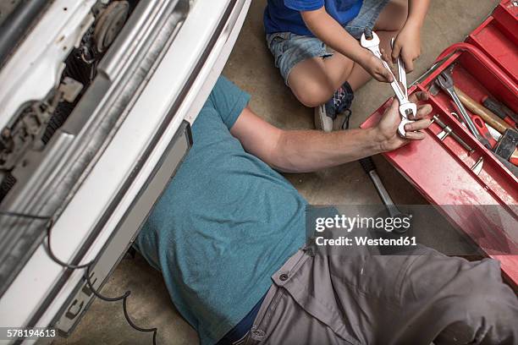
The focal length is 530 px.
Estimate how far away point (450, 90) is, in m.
1.478
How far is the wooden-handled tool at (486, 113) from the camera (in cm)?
149.9
